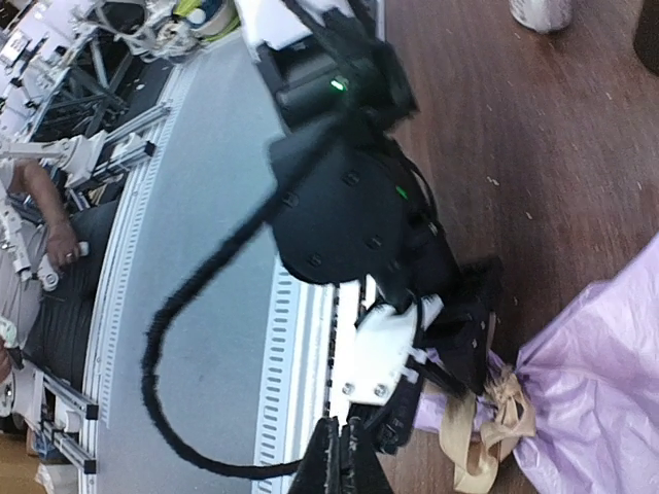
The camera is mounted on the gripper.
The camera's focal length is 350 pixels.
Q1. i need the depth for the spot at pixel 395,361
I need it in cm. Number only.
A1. 17.7

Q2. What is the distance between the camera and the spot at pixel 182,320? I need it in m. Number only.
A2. 0.452

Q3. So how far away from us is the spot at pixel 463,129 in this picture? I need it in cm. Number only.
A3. 36.7

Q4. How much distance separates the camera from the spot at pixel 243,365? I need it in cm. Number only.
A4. 38.6

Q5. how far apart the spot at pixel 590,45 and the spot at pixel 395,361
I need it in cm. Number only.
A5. 46.7

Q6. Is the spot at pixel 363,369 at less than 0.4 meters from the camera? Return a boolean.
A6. True

